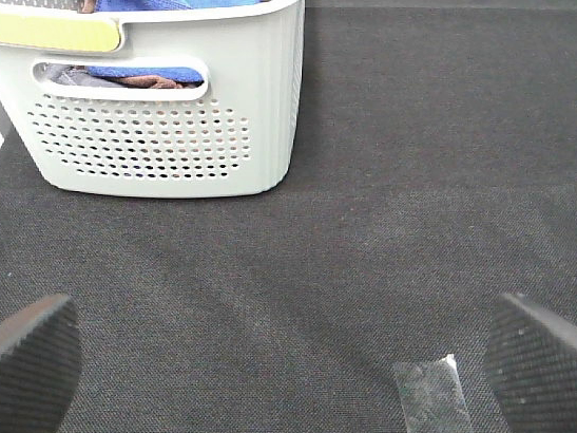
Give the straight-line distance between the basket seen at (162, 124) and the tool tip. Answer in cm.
30 centimetres.
